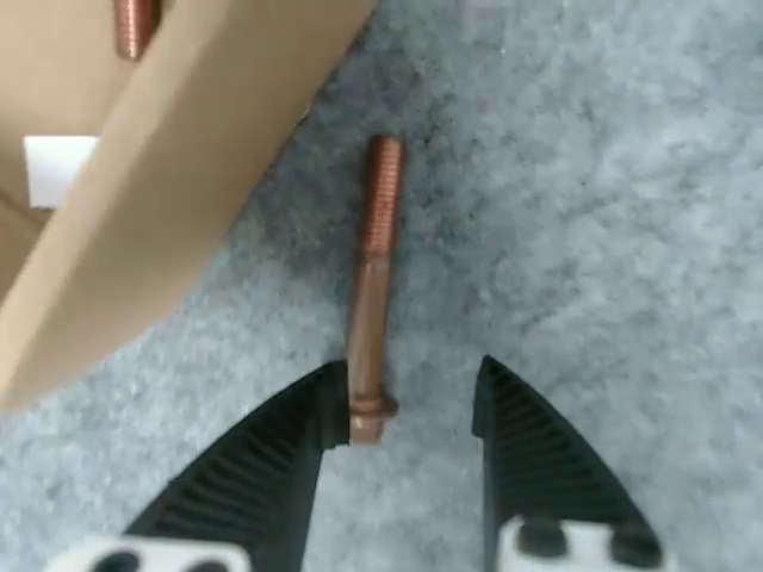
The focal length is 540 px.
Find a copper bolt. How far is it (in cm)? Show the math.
Location: (371, 287)
Opposite edges: (369, 444), (379, 136)
Apparent size = sqrt((379 - 369)^2 + (444 - 136)^2) = 308 px
Real size ≈ 7.6 cm
Distance from the camera = focal length * real size / apparent size = 540 * 7.6 / 308 = 13.3 cm
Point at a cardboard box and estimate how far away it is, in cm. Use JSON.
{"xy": [167, 180], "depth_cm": 8.9}
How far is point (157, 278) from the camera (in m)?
0.119
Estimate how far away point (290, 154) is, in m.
0.138
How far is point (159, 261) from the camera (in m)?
0.111
